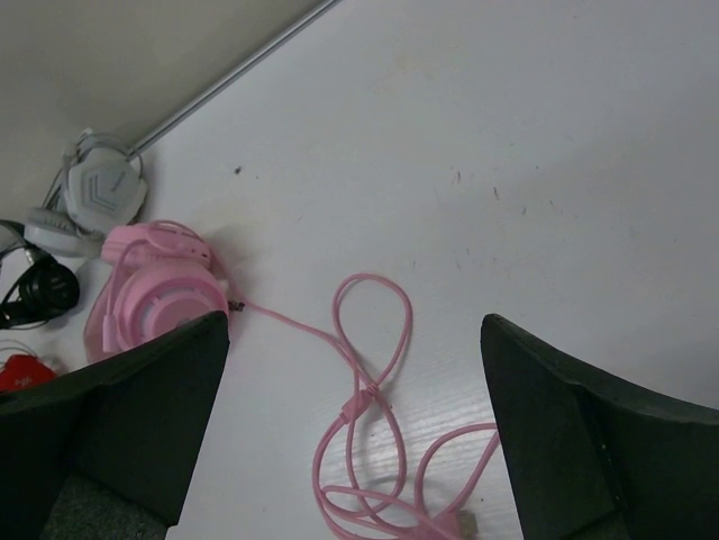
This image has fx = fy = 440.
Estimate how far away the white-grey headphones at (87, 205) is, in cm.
56.6
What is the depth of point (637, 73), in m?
0.320
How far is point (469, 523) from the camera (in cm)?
29.2
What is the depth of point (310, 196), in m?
0.450
